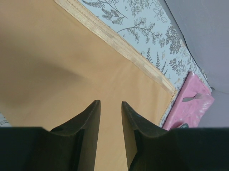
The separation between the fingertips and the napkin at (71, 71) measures 6.0 cm.
